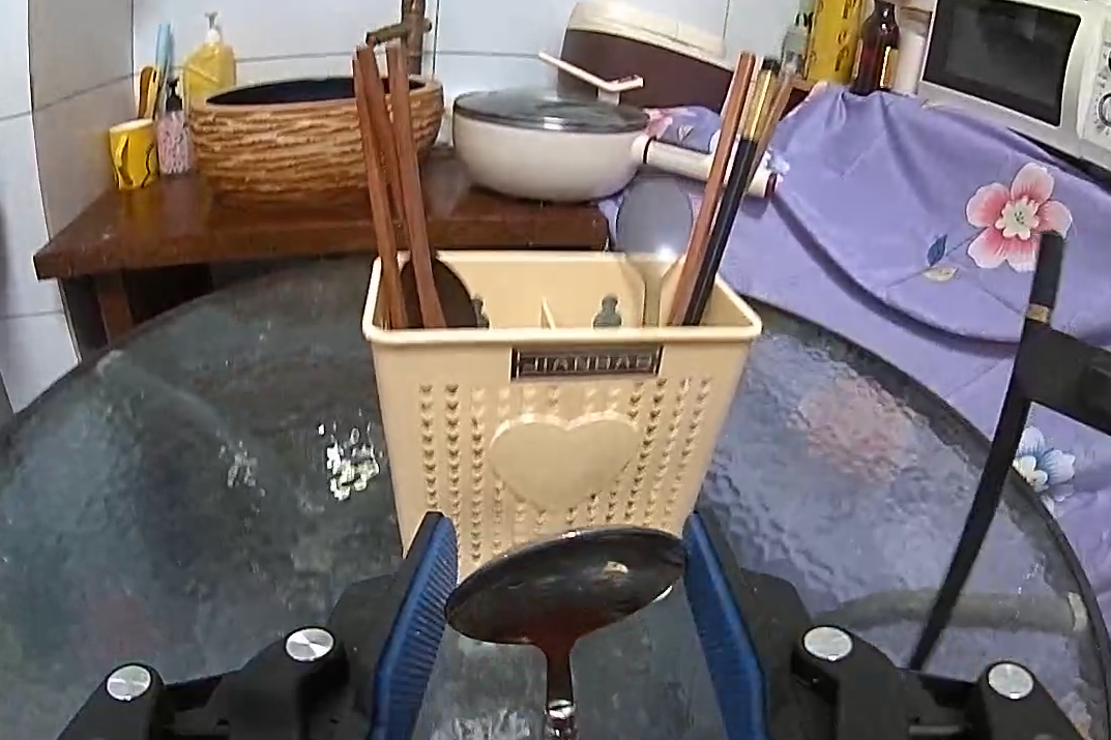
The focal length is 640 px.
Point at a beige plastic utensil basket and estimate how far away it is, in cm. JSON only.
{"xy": [549, 421], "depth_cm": 23.0}
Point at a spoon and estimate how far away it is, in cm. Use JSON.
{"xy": [560, 590], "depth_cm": 10.9}
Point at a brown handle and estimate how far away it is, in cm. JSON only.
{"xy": [364, 66], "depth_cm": 21.9}
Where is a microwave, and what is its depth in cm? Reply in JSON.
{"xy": [1066, 70], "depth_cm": 63.6}
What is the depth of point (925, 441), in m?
0.453
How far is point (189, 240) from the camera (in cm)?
68.4
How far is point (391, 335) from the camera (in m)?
0.200
